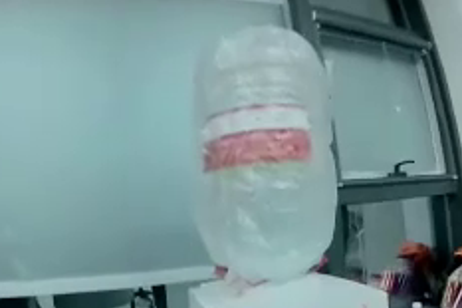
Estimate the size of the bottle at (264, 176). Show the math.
Real size ~ 43.1 cm
Endpoints: (264, 24), (264, 281)
Size in the image = 281 - 24 = 257 px
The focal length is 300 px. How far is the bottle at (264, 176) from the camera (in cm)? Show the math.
Distance = focal length * real size / size in the image = 300 * 43.1 / 257 = 50.3 cm
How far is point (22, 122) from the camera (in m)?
0.963
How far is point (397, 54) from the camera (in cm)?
154.5
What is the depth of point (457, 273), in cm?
118.4
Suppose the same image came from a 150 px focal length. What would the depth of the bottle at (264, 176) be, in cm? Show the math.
Distance = focal length * real size / size in the image = 150 * 43.1 / 257 = 25.2 cm
